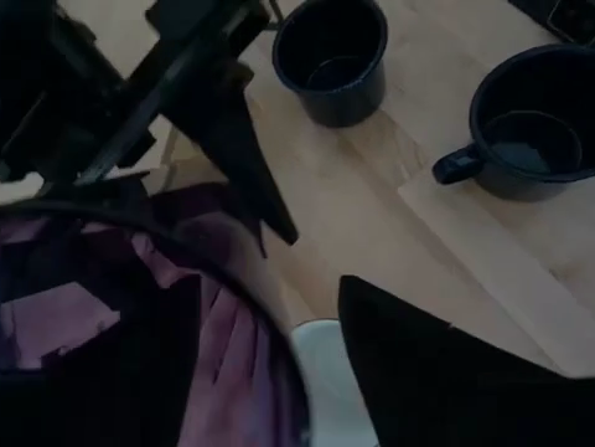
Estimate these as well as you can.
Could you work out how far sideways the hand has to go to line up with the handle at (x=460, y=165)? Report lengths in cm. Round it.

16 cm right.

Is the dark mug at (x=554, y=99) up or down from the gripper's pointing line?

Up.

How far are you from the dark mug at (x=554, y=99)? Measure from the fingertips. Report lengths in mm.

358 mm.

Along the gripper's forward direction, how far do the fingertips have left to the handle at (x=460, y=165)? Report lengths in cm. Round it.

22 cm.

